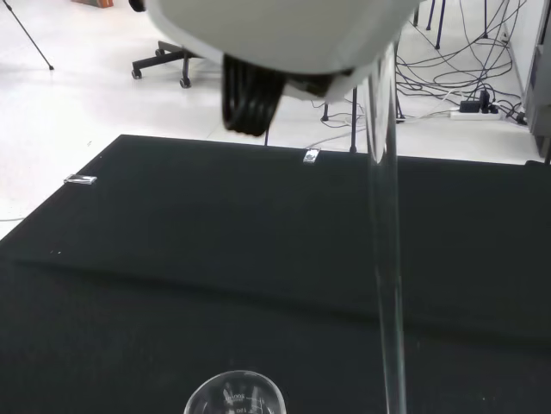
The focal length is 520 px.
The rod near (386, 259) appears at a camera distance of 0.603m.
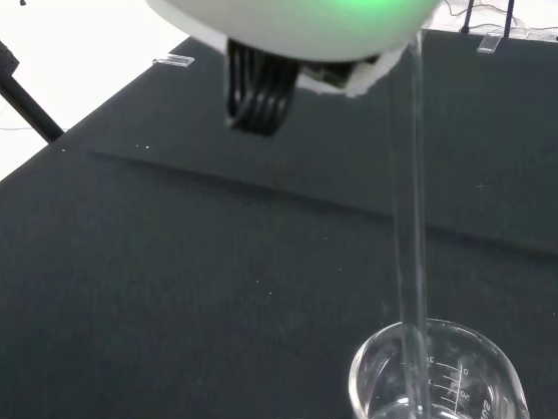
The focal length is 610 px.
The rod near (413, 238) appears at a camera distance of 0.446m.
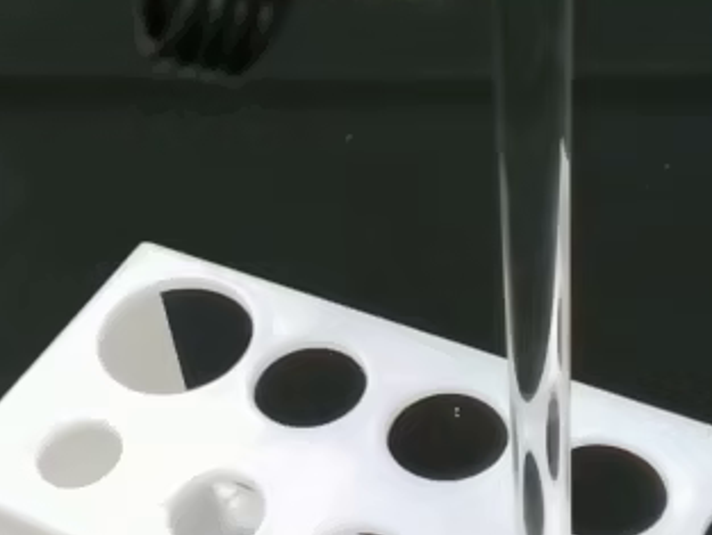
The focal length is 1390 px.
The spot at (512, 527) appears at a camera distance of 0.236m.
